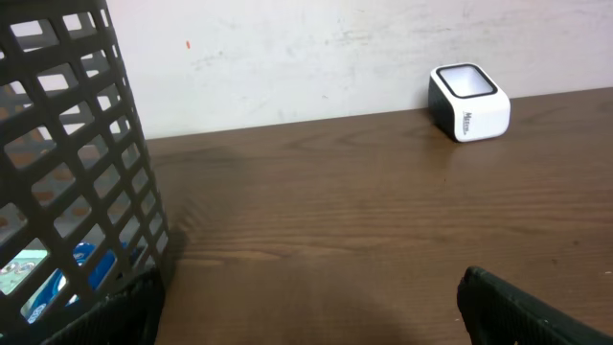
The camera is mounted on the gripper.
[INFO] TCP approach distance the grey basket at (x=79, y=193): 3.7 inches
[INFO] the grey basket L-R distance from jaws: 5.5 inches to the left
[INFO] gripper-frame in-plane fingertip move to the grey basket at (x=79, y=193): 5.5 inches to the left; 0.9 inches down
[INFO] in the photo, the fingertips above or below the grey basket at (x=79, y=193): below
